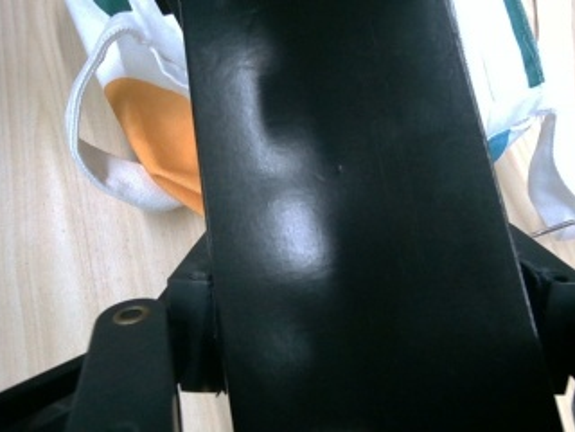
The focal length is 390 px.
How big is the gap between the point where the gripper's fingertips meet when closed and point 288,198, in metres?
0.047

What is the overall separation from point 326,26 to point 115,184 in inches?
6.11

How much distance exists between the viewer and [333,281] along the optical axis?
0.066 m

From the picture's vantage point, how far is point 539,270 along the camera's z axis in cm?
7.3

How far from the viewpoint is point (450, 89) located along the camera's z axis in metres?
0.070

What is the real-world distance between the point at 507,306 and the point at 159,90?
0.703 feet

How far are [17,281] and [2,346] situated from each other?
32 mm

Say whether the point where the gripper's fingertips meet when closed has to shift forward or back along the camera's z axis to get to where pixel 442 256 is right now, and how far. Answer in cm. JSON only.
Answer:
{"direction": "back", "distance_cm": 4.5}

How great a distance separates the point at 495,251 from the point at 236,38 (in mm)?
61

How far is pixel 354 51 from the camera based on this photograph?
0.072 meters

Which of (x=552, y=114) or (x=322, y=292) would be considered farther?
(x=552, y=114)

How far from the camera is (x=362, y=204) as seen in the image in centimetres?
6.8

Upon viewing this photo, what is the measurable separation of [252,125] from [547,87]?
0.183 metres

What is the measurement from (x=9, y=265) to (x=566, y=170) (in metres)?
0.289

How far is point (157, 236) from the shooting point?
23.0 centimetres

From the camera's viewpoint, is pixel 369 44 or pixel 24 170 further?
pixel 24 170

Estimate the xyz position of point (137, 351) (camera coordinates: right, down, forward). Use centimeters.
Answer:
(-2.3, 2.1, 6.3)

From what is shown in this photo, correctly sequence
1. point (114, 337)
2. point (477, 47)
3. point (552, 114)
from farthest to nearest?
point (477, 47) > point (552, 114) > point (114, 337)

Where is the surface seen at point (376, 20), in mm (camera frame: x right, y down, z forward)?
(17, -37, 73)

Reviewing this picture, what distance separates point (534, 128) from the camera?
27.3 centimetres

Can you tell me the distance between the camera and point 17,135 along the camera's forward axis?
23.7 cm

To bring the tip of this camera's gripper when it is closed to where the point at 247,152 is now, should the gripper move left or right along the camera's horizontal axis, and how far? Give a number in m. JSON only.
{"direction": "left", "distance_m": 0.026}

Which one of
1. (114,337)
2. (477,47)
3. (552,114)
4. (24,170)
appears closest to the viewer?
(114,337)

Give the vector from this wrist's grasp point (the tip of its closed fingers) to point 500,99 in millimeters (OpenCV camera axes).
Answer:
(96, -69, 89)

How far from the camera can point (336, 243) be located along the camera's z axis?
6.7 cm

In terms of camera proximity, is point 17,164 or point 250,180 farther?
point 17,164

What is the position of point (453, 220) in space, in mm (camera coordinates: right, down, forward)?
(29, 1, 66)
